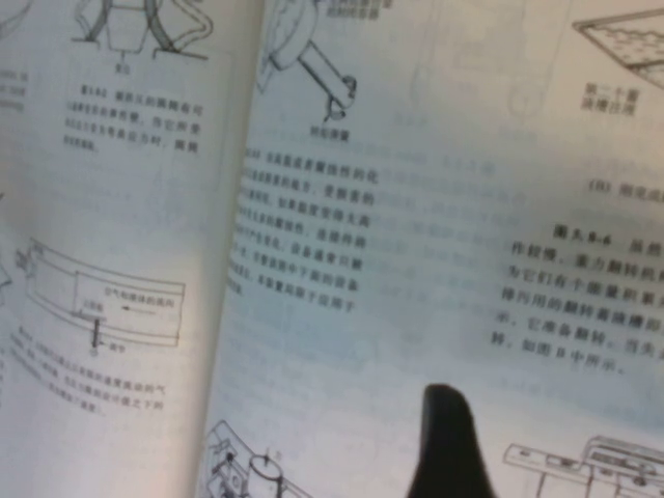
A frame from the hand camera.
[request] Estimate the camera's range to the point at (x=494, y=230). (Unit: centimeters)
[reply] 14.1 centimeters
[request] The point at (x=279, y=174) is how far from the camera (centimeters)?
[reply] 15.8 centimeters
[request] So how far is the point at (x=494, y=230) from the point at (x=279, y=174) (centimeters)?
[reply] 5.4 centimeters
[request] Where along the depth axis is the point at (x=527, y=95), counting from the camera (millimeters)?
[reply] 135 millimeters
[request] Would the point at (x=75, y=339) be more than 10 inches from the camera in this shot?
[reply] No
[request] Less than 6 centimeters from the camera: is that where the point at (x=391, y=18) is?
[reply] No
